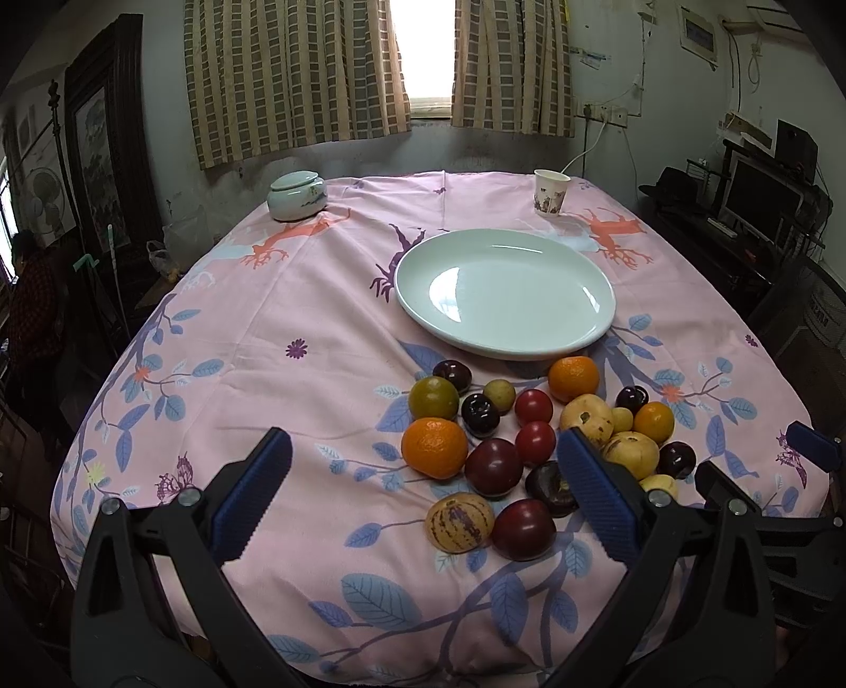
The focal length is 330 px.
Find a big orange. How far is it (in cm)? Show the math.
Pixel: (433, 443)
Edge pixels: (404, 433), (465, 459)
Size in the image = sqrt((465 - 404)^2 + (459 - 433)^2) = 66 px
Actual size: about 4.4 cm
Distance = focal length * actual size / size in the image = 330 * 4.4 / 66 = 22.0 cm
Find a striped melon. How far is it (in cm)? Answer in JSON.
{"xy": [459, 522], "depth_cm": 16.1}
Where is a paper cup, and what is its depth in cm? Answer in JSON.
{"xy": [550, 184], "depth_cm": 52.6}
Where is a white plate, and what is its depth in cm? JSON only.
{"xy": [506, 295], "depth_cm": 37.6}
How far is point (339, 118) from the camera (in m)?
0.904
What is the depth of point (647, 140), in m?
0.996
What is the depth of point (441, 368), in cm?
27.5
